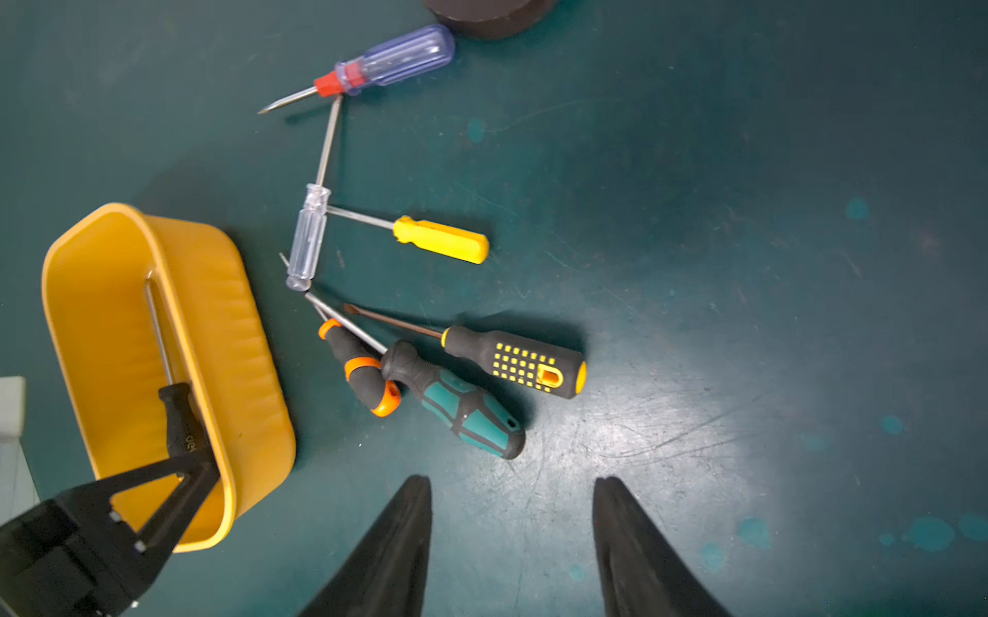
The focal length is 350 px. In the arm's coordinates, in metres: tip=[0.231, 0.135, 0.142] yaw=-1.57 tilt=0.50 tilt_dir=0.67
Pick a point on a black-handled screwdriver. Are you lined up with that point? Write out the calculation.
Black-handled screwdriver: pixel (183, 429)
Going straight down, the gripper lands at: (568, 385)
Error right in the image ≈ -0.321 m
Error up in the image ≈ -0.066 m
Image right, in the arm's axes = (cos(yaw), sin(yaw)) = (cos(-1.57), sin(-1.57)) = (0.001, -1.000)
Image up, in the arm's axes = (-sin(yaw), cos(yaw)) = (1.000, 0.001)
Move = error right × image right + error up × image up = -0.321 × (0.001, -1.000) + (-0.066) × (1.000, 0.001) = (-0.066, 0.321) m
Goal = tip + move = (0.231, 0.135) + (-0.066, 0.321) = (0.165, 0.456) m
Distance to move = √((-0.066)² + 0.321²) = 0.328 m
Lined up (within 0.02 m)? 0.328 ≥ 0.02, so no
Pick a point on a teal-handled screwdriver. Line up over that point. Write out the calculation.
Teal-handled screwdriver: pixel (461, 403)
Going straight down, the gripper lands at: (568, 385)
Error right in the image ≈ -0.066 m
Error up in the image ≈ -0.017 m
Image right, in the arm's axes = (cos(yaw), sin(yaw)) = (cos(-1.57), sin(-1.57)) = (0.001, -1.000)
Image up, in the arm's axes = (-sin(yaw), cos(yaw)) = (1.000, 0.001)
Move = error right × image right + error up × image up = -0.066 × (0.001, -1.000) + (-0.017) × (1.000, 0.001) = (-0.017, 0.066) m
Goal = tip + move = (0.231, 0.135) + (-0.017, 0.066) = (0.214, 0.201) m
Distance to move = √((-0.017)² + 0.066²) = 0.068 m
Lined up before the move (within 0.02 m)? 0.068 ≥ 0.02, so no
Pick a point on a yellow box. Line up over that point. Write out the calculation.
Yellow box: pixel (121, 245)
Going straight down, the gripper lands at: (568, 385)
Error right in the image ≈ -0.386 m
Error up in the image ≈ 0.080 m
Image right, in the arm's axes = (cos(yaw), sin(yaw)) = (cos(-1.57), sin(-1.57)) = (0.001, -1.000)
Image up, in the arm's axes = (-sin(yaw), cos(yaw)) = (1.000, 0.001)
Move = error right × image right + error up × image up = -0.386 × (0.001, -1.000) + 0.080 × (1.000, 0.001) = (0.080, 0.386) m
Goal = tip + move = (0.231, 0.135) + (0.080, 0.386) = (0.311, 0.521) m
Distance to move = √(0.080² + 0.386²) = 0.394 m
Lined up before the move (within 0.02 m)? 0.394 ≥ 0.02, so no
